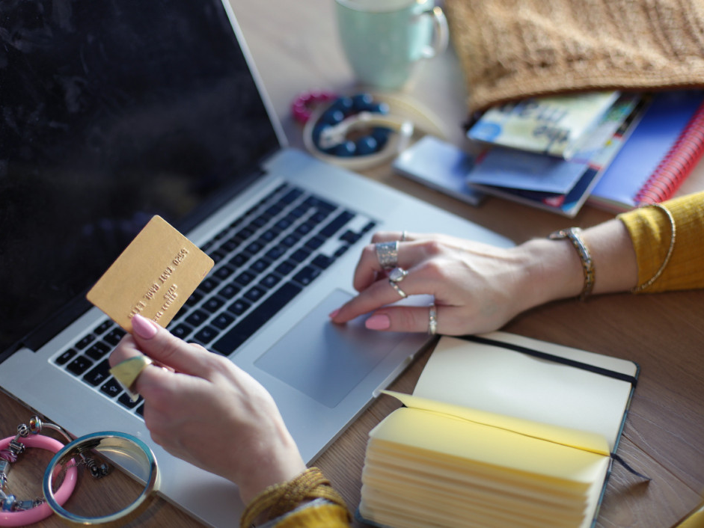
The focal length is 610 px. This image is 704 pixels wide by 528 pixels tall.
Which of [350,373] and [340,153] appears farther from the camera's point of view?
[340,153]

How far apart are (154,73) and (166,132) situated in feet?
0.26

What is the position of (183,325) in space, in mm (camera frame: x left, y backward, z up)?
(217, -783, -80)

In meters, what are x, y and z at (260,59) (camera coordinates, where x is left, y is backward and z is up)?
(0.19, -1.28, 0.43)

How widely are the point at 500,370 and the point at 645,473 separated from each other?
0.18m

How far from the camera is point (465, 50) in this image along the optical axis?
3.71ft

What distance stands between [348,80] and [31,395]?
819mm

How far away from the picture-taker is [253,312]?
2.65ft

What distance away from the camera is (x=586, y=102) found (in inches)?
39.2

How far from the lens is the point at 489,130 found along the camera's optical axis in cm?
100

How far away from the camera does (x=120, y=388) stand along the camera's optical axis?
2.34 feet

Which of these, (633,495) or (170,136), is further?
(170,136)

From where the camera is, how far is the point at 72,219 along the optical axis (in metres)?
0.78

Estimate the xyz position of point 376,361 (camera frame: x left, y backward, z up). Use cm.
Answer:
(-3, -75, -12)

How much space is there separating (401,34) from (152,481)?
810 mm

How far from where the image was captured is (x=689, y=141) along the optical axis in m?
0.95

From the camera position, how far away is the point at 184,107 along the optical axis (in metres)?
0.88

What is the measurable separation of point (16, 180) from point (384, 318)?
47 cm

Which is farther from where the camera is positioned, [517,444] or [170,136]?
[170,136]

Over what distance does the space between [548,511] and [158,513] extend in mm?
388

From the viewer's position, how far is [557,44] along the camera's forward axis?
1.05 m

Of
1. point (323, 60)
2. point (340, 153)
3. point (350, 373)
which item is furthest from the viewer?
point (323, 60)

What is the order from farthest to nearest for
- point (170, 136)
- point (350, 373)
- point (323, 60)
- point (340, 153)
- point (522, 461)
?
1. point (323, 60)
2. point (340, 153)
3. point (170, 136)
4. point (350, 373)
5. point (522, 461)
